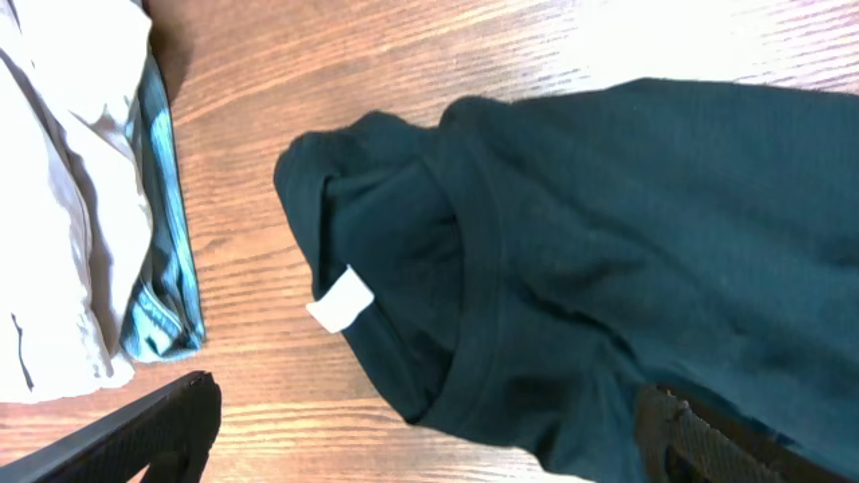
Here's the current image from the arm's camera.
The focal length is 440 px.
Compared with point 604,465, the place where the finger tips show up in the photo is higher.
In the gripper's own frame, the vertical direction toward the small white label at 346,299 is down.
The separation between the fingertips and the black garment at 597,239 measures 16.8 centimetres.
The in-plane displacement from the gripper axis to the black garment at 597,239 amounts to 9.0 centimetres right and 2.9 centimetres down.
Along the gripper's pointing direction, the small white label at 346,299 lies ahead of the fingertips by 15.5 centimetres.
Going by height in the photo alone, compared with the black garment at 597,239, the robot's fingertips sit lower.
